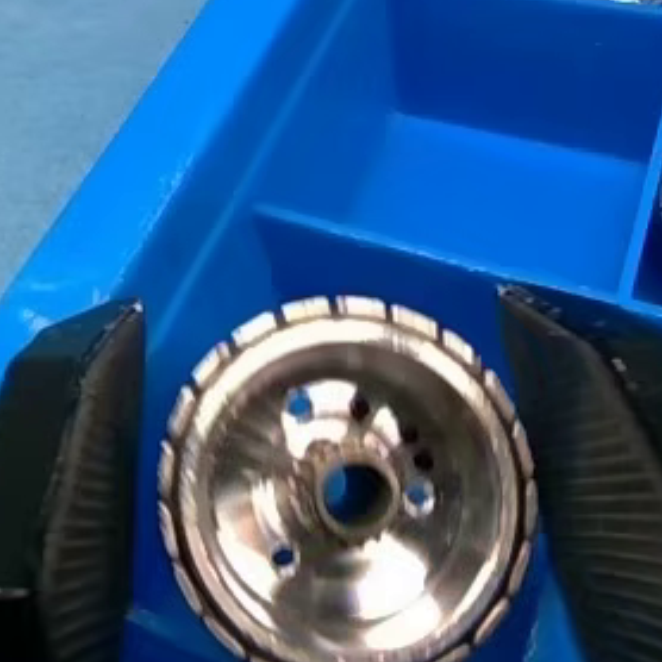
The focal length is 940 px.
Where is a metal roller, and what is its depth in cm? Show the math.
Location: (346, 475)
Opposite edges: (160, 497), (534, 497)
Apparent span = 534 - 160 = 374 px
True span ≈ 4.0 cm
Distance = focal length * true span / apparent span = 940 * 4.0 / 374 = 10.1 cm
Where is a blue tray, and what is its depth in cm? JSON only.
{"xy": [358, 184], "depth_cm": 18.7}
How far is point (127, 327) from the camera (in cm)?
10.0
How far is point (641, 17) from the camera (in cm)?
16.5
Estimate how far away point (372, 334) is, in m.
0.11
